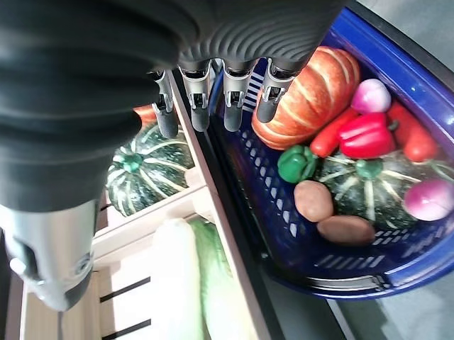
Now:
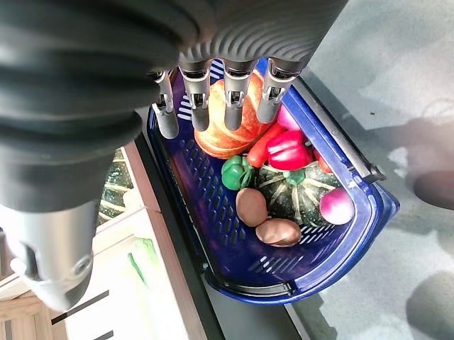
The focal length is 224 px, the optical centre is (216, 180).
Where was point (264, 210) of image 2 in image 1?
[329, 205]
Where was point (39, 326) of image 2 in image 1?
[88, 304]
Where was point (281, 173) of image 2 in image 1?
[352, 165]
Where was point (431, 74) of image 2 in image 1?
out of view
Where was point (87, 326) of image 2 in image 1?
[132, 310]
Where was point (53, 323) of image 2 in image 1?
[101, 301]
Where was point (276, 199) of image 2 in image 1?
[344, 193]
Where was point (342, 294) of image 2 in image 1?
[411, 316]
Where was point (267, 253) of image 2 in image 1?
[332, 251]
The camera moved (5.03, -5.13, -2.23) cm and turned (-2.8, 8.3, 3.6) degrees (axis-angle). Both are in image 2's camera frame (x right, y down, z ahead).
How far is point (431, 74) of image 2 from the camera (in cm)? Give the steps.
In image 1: out of view, so can't triangulate
Depth ≈ 52.4 cm
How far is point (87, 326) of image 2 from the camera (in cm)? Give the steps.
In image 1: (132, 310)
Lens distortion: small
Without the rotation = (132, 310) rotated by (2.8, -8.3, -3.6) degrees = (104, 310)
Parallax in x = 104 - 87 = 17 px
Pixels from centre = 104 - 216 = -112 px
Depth = (focal length · move right - pixels from centre · move ahead) / parallax = (224 · 5.03 - (-112) · (-2.23)) / 17 = (1126.72 - 249.76) / 17 = 876.96 / 17 = 51.6 cm
